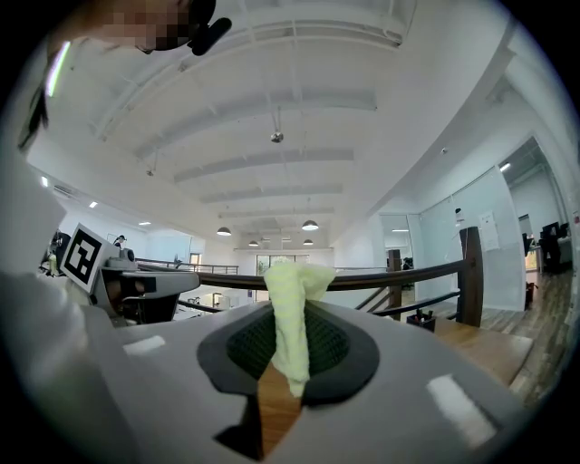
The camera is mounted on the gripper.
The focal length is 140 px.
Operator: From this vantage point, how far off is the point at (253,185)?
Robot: It's 4.7 metres away.
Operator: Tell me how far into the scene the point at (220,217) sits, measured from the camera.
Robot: Looks like 6.7 metres.
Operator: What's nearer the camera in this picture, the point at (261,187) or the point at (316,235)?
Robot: The point at (261,187) is closer to the camera.
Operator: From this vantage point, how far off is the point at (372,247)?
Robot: 3.3 metres.
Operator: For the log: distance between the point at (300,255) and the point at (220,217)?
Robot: ~4.8 metres
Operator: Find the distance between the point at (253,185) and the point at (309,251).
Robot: I'd say 4.6 metres.
